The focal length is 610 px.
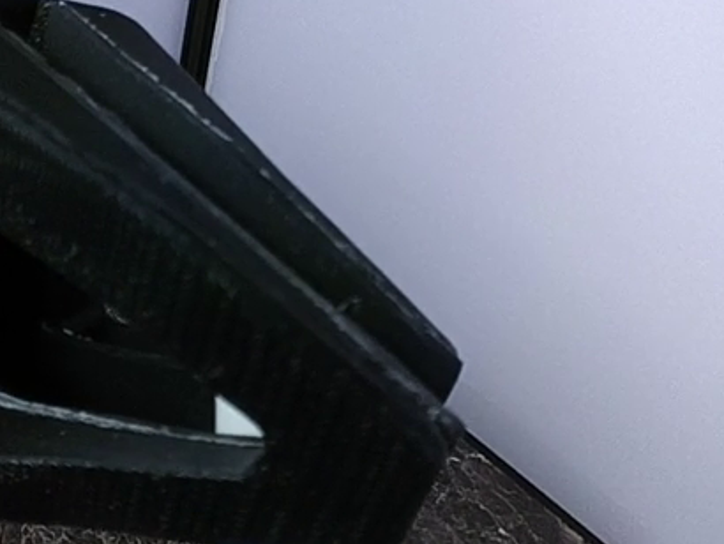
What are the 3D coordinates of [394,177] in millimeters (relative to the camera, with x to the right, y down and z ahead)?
(36, -102, 654)

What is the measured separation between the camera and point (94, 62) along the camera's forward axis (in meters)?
0.070

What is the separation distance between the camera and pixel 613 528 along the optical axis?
0.573 m

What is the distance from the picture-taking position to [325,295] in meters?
0.064

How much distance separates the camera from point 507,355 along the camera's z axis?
0.618 meters

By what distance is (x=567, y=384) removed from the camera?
1.905ft

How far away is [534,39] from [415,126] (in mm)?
158

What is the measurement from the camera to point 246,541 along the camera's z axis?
54 mm

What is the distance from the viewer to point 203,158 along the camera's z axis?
6.7 cm

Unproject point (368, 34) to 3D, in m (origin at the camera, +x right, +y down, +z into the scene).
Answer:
(0.012, -0.257, 0.625)

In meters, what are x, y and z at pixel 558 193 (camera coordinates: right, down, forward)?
(0.184, -0.074, 0.545)

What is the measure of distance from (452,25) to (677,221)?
279mm

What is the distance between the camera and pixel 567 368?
57.7cm

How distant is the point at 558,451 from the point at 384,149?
0.372m

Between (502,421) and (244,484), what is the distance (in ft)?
2.048

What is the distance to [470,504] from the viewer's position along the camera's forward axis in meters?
0.558

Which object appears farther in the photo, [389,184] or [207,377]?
[389,184]

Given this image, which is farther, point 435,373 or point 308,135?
point 308,135

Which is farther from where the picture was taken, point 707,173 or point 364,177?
point 364,177

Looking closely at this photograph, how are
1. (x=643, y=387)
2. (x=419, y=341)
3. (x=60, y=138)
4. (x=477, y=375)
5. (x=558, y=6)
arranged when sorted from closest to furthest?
(x=60, y=138) < (x=419, y=341) < (x=558, y=6) < (x=643, y=387) < (x=477, y=375)

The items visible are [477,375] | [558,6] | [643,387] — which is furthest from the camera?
[477,375]

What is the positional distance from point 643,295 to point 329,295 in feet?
1.712

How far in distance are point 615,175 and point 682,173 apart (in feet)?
0.203
